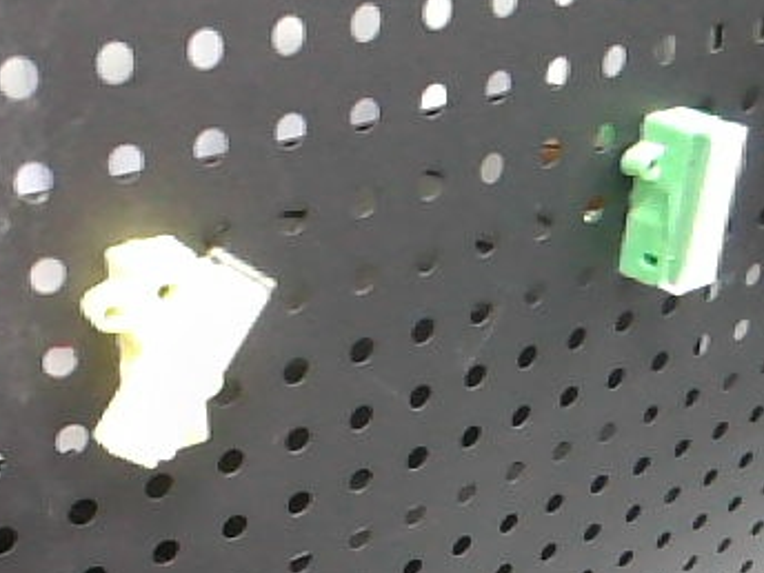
<question>Along whichever side is longest, how long is the white-and-green toggle?
A: 0.038 m B: 0.081 m</question>
<answer>A</answer>
<question>I'm about to grab the white-and-green toggle. How wide is it?
A: 0.021 m B: 0.035 m</question>
<answer>A</answer>
<question>When you look at this photo, can you tell me which of the two, the tiny pale yellow-white toggle lever or the white-and-green toggle, is positioned farther away from the camera that took it?
A: the tiny pale yellow-white toggle lever B: the white-and-green toggle</question>
<answer>B</answer>
